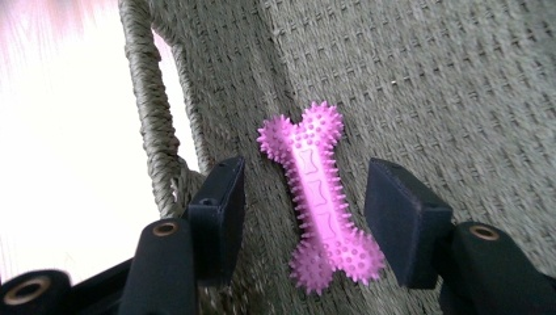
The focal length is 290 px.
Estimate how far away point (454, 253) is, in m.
0.065
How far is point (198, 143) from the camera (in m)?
0.153
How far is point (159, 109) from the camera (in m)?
0.112
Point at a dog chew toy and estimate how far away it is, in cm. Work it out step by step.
Pixel: (319, 197)
Edge pixels: (294, 125), (338, 268)
Apparent size = √((338 − 294)² + (268 − 125)²) = 150 px
True size ≈ 9.3 cm
Depth = focal length × true size / apparent size = 290 × 9.3 / 150 = 18.0 cm
